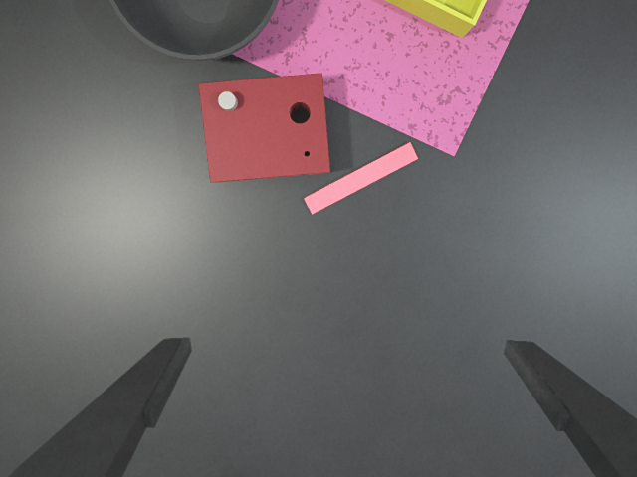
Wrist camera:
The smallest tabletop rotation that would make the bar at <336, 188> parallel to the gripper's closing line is 28°.
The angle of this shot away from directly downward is 8°.
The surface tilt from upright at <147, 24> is 32°.
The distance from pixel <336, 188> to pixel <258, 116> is 9.0 centimeters.
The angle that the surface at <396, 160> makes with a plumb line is 90°.
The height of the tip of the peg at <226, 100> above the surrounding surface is 0.9 centimeters.
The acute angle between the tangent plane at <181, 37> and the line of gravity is 48°.
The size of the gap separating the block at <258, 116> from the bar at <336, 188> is 0.9 centimeters.
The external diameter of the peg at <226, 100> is 1.3 centimeters.
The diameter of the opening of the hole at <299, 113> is 1.7 centimeters.
